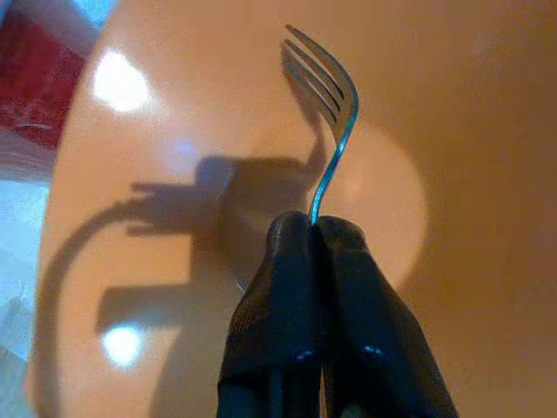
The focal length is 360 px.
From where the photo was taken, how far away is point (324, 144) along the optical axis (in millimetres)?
160

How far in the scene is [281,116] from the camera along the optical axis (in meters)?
0.16

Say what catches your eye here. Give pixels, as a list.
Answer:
- fork (331, 122)

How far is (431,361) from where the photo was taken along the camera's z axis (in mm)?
63

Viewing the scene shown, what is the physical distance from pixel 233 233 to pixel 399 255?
78 mm

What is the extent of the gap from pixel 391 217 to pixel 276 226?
8.8 centimetres

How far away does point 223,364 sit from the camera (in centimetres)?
6.2

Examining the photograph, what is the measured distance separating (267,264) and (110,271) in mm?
88

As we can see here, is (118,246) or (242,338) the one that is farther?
(118,246)

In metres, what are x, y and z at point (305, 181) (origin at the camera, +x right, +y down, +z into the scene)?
(0.011, -0.013, 0.162)

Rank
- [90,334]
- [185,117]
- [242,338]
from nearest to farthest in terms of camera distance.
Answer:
[242,338], [90,334], [185,117]

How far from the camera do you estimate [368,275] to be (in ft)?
0.22

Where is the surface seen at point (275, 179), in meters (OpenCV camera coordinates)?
(-0.003, -0.014, 0.165)

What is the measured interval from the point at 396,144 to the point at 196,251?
0.336 ft

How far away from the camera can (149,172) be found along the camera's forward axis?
0.481 feet

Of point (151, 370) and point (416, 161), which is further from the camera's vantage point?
point (416, 161)

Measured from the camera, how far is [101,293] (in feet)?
0.43

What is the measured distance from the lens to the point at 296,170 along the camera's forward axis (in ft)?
0.54
